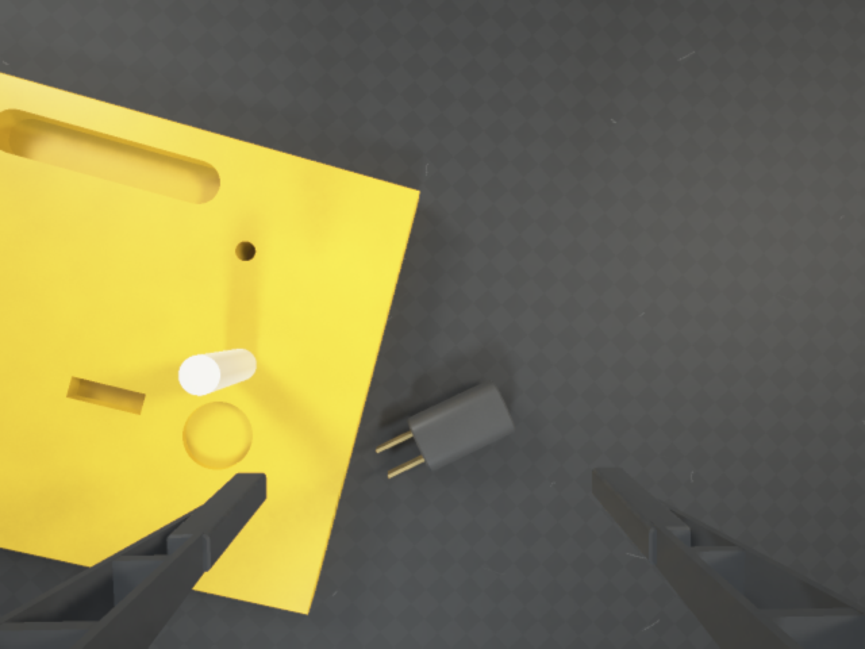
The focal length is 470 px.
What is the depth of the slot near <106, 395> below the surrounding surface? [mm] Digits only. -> 7
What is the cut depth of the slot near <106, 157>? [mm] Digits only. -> 10
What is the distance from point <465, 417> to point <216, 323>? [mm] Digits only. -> 116
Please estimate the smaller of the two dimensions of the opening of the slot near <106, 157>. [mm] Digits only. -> 19
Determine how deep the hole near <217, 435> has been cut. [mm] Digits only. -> 3
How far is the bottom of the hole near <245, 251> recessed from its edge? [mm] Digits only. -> 16
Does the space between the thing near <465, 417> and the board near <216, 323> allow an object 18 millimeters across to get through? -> no
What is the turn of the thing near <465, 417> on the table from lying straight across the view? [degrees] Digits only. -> 25
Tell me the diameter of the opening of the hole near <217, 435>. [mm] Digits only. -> 30
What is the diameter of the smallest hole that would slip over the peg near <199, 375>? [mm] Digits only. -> 14
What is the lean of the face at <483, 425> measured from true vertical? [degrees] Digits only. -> 90
